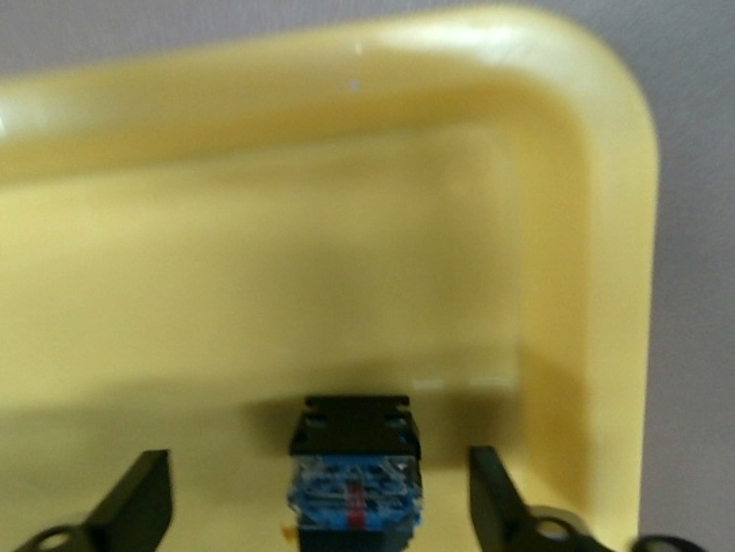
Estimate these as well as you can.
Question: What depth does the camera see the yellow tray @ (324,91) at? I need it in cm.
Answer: Roughly 11.4 centimetres

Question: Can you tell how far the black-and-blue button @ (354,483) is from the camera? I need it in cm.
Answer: Roughly 14.3 centimetres

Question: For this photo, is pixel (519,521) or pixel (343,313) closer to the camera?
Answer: Pixel (519,521)

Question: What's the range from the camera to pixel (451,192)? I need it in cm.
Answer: Roughly 14.2 centimetres

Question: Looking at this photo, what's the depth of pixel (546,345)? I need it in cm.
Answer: Roughly 15.1 centimetres

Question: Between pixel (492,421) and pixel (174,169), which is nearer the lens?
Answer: Pixel (174,169)

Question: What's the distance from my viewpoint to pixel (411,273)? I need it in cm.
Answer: Roughly 15.1 centimetres

